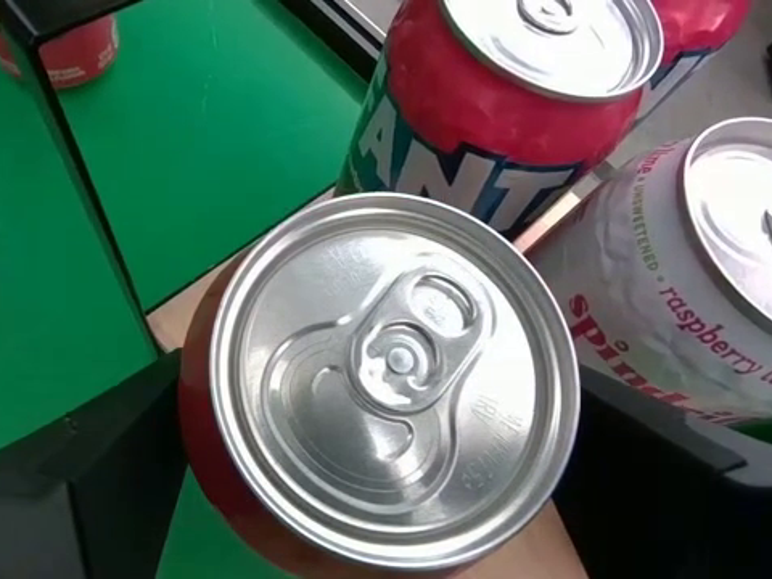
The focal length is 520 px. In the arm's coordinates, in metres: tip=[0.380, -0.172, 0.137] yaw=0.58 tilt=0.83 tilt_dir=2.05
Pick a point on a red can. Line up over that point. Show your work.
Red can: pixel (390, 378)
Where the gripper would land: (371, 373)
Offset right in the picture ≈ -0.005 m (as if seen from straight overhead; perspective puts the point's pixel right of the landing spot)
Offset up in the picture ≈ -0.012 m
Picture right, in the arm's axes = (cos(yaw), sin(yaw)) = (cos(0.58), sin(0.58)) = (0.836, 0.548)
Picture up, in the arm's axes = (-sin(yaw), cos(yaw)) = (-0.548, 0.836)
Move = offset right · picture right + offset up · picture up = -0.005 · (0.836, 0.548) + (-0.012) · (-0.548, 0.836) = (0.002, -0.013) m
New position = tip + move = (0.380, -0.172) + (0.002, -0.013) = (0.382, -0.185) m
Distance to move = √(0.002² + (-0.013)²) = 0.013 m
Lined up to begin with (within 0.02 m)? 0.013 < 0.02, so yes
